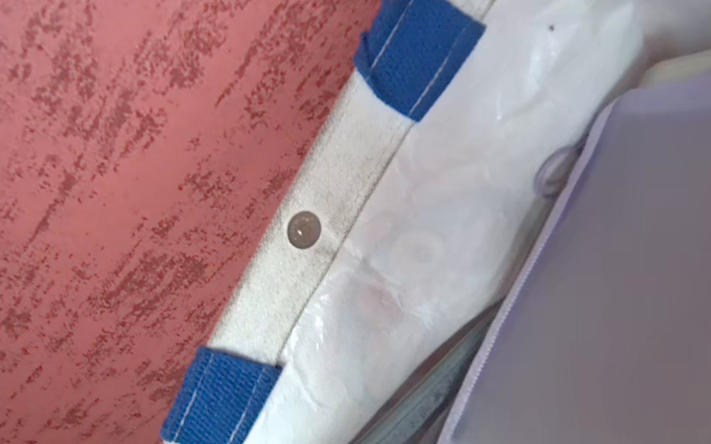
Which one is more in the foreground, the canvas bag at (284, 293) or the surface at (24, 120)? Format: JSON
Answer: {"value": "canvas bag at (284, 293)"}
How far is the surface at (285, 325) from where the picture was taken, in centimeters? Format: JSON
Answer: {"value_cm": 18.2}
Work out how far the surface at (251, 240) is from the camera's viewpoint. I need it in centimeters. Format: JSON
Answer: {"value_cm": 32.2}
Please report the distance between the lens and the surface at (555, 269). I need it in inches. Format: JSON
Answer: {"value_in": 7.5}
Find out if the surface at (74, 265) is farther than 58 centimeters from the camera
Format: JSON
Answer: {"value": false}
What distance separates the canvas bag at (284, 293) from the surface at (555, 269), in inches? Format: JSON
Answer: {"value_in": 4.3}
